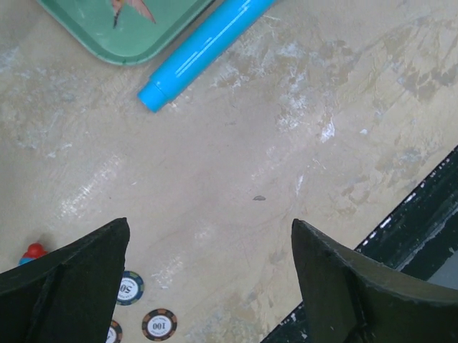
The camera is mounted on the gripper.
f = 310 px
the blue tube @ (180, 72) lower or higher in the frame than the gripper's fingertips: higher
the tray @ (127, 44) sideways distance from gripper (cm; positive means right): -8.8
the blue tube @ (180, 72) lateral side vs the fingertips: left
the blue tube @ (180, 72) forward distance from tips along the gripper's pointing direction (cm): 18.3
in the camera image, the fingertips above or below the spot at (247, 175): below
